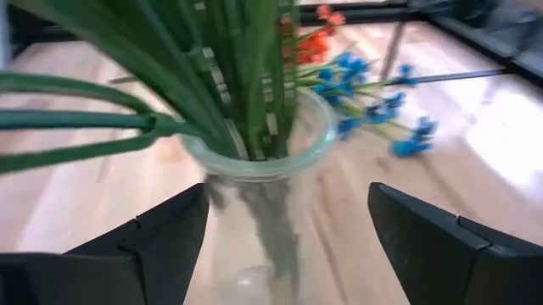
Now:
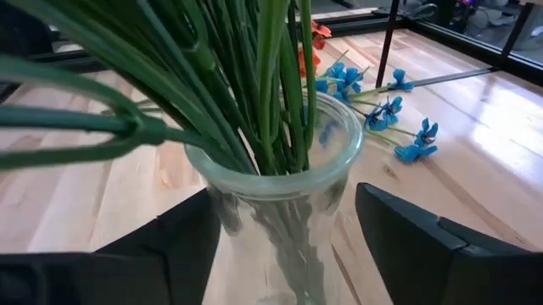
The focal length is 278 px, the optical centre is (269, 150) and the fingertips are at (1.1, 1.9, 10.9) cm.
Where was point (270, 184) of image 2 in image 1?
[253, 168]
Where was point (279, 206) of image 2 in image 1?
[260, 187]
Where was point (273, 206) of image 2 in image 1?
[255, 187]
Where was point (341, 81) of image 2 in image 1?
[348, 71]
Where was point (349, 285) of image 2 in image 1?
[327, 261]
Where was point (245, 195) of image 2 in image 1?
[231, 177]
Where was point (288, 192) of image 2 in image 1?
[268, 175]
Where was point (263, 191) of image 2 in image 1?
[246, 174]
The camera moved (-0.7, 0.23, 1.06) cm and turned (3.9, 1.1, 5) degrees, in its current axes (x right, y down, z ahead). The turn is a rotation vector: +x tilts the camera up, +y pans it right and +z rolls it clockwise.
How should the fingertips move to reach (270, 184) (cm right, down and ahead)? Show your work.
Same point in image 1: (253, 168)
Lens distortion: small
With the camera's turn undone = (253, 168) rotated by (-3.9, -1.1, -5) degrees = (250, 189)
Disparity in x = 250 - 270 = -20 px
Pixels from centre = 250 - 269 = -19 px
Depth = (focal length * move right - pixels from centre * move ahead) / disparity = (278 * (-0.7) - (-19) * 1.06) / (-20) = (-194.6 - (-20.14)) / (-20) = -174.46 / (-20) = 8.7 cm
Right of the camera = (x - centre x) * depth / focal length = (270 - 269) * 8.7 / 278 = 0.0 cm
Down from the camera = (y - centre y) * depth / focal length = (184 - 150) * 8.7 / 278 = 1.1 cm
From the fingertips = (right, down, depth) - fingertips = (0.0, 1.1, 8.7) - (1.1, 1.9, 10.9) = (-1.1, -0.8, -2.2) cm
Between the fingers? maybe
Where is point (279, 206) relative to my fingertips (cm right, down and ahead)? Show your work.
Same point in image 1: (260, 187)
Lens distortion: small
With the camera's turn undone = (260, 187) rotated by (-3.9, -1.1, -5) degrees = (259, 207)
Disparity in x = 259 - 279 = -20 px
Pixels from centre = 259 - 269 = -10 px
Depth = (focal length * move right - pixels from centre * move ahead) / disparity = (278 * (-0.7) - (-10) * 1.06) / (-20) = (-194.6 - (-10.6)) / (-20) = -184 / (-20) = 9.2 cm
Right of the camera = (x - centre x) * depth / focal length = (279 - 269) * 9.2 / 278 = 0.3 cm
Down from the camera = (y - centre y) * depth / focal length = (206 - 150) * 9.2 / 278 = 1.9 cm
From the fingertips = (right, down, depth) - fingertips = (0.3, 1.9, 9.2) - (1.1, 1.9, 10.9) = (-0.8, 0.0, -1.7) cm
Between the fingers? yes
